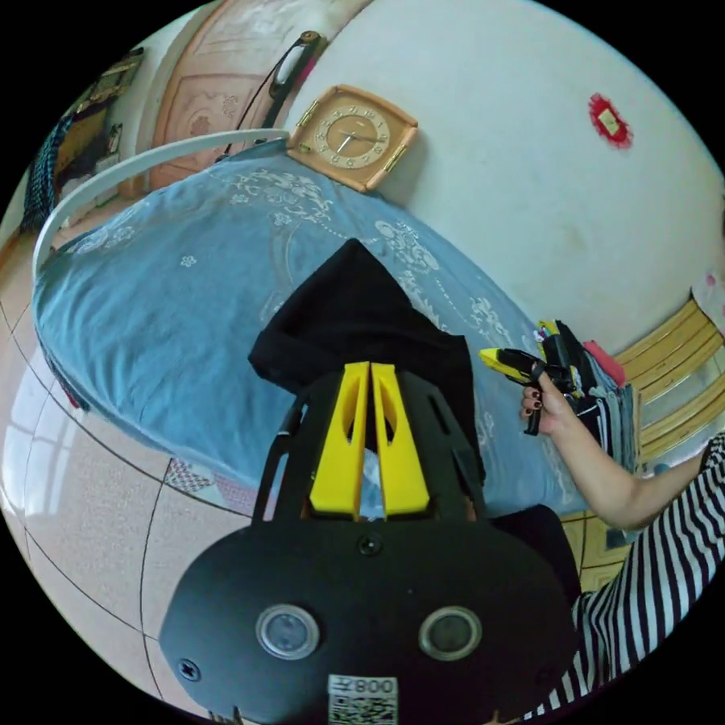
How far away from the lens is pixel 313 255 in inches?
20.13

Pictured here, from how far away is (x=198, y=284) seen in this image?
12.87 inches

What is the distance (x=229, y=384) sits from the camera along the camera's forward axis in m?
0.28

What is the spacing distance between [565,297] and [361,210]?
146.5 centimetres

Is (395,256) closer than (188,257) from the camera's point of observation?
No

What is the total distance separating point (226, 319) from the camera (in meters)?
0.33

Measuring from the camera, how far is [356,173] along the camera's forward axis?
0.84m

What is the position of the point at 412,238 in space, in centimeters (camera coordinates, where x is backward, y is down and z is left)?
(-87.8, -53.6, -21.1)

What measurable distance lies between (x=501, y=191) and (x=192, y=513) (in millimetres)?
2035

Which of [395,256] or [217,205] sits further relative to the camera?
[395,256]

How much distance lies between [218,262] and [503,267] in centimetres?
144.3

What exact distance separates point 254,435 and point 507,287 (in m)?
1.58

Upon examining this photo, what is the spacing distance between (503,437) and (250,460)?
0.61 m

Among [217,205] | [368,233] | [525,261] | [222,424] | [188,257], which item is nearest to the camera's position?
[222,424]

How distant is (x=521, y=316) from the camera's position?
126.1 centimetres

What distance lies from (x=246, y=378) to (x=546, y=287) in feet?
5.62

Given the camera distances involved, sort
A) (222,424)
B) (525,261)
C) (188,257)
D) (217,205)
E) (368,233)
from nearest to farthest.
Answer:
1. (222,424)
2. (188,257)
3. (217,205)
4. (368,233)
5. (525,261)

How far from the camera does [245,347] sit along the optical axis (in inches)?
12.55

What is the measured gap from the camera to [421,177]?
2.970 ft

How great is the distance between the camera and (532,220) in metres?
0.89

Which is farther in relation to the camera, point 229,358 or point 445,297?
point 445,297

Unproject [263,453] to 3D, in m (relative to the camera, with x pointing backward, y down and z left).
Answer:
(-0.271, 0.119, 0.133)

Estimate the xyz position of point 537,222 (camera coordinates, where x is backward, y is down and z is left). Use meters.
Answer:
(-0.883, -0.792, -0.955)
